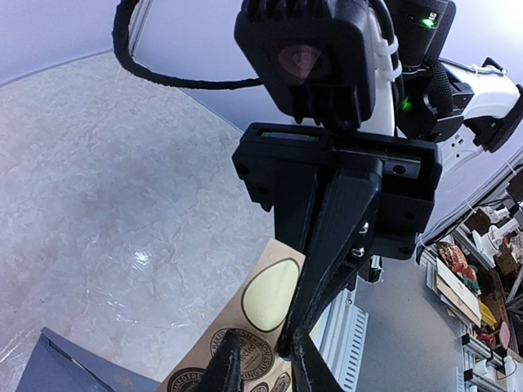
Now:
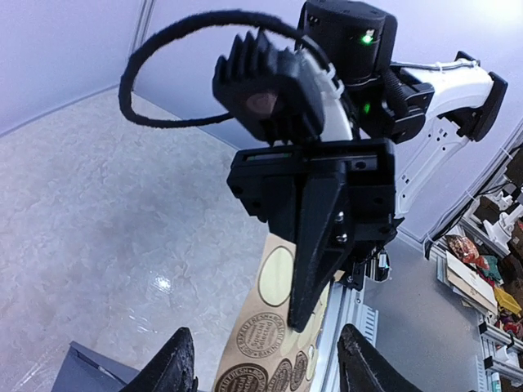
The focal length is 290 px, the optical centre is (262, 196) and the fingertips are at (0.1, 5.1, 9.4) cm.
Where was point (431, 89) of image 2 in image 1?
[471, 91]
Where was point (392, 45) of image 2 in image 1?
[445, 36]
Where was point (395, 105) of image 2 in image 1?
[441, 102]
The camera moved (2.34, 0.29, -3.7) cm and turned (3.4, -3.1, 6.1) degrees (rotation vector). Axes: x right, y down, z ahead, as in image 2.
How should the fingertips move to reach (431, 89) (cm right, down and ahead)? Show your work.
Same point in image 1: (471, 91)
Lens distortion: too large to triangulate
Depth by eye ≈ 23.5 cm
Right of the camera ≈ 16.5 cm
Down from the camera ≈ -10.5 cm
Offset = (right, down, depth) − fingertips = (16.5, -10.5, 23.5) − (0.1, 5.1, 9.4) = (16.4, -15.6, 14.1) cm
Between the fingers? no
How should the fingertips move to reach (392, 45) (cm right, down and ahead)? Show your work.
Same point in image 1: (445, 36)
Lens distortion: too large to triangulate
Depth by eye ≈ 18.9 cm
Right of the camera ≈ 10.2 cm
Down from the camera ≈ -11.9 cm
Offset = (right, down, depth) − fingertips = (10.2, -11.9, 18.9) − (0.1, 5.1, 9.4) = (10.1, -17.0, 9.5) cm
Between the fingers? no
